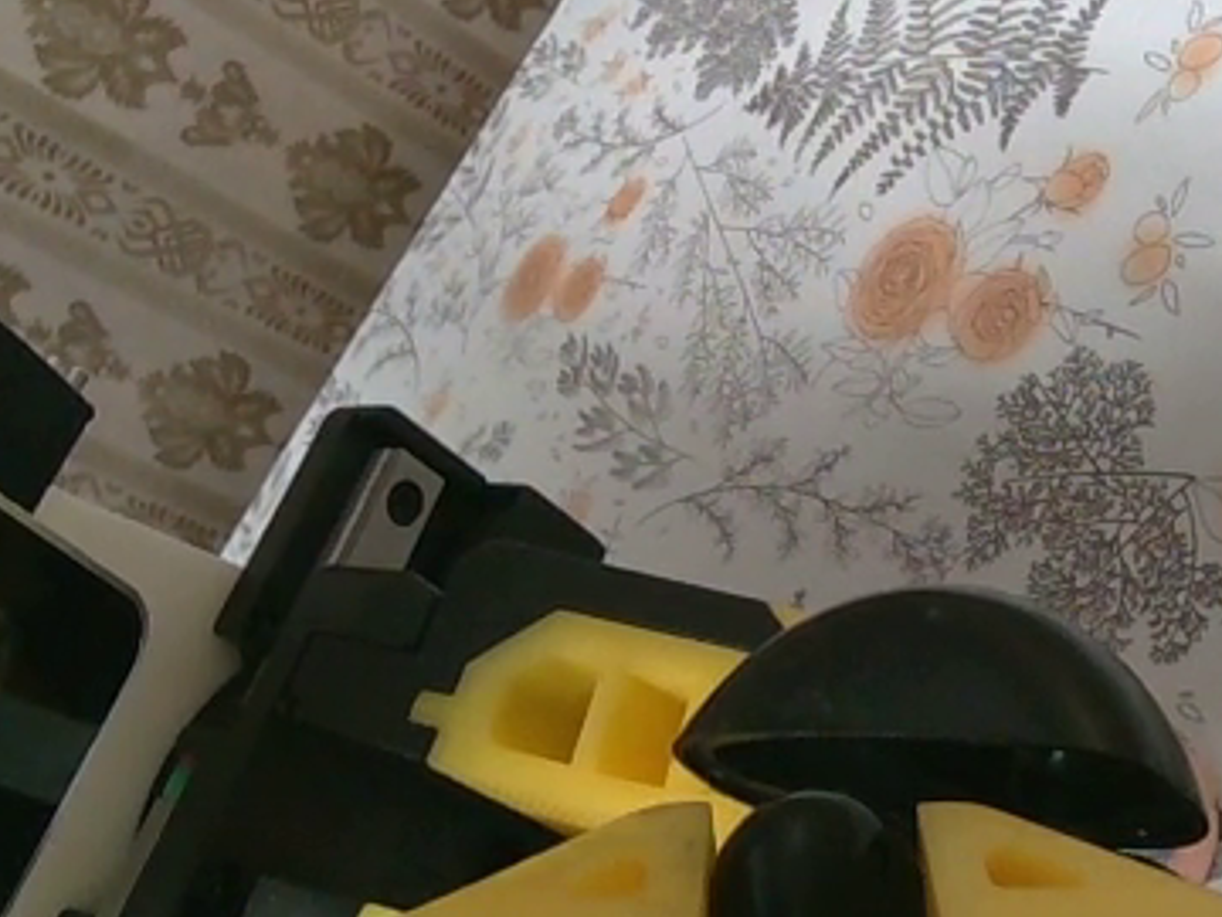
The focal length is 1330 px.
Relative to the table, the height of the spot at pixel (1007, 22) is 0.0 cm.
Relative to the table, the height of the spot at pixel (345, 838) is 15.2 cm.
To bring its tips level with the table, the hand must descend 15.7 cm.
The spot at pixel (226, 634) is 16.7 cm above the table.
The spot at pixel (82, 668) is 18.9 cm above the table.
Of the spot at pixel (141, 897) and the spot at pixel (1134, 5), the spot at pixel (141, 897) is higher.
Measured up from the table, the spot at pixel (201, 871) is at 16.7 cm.
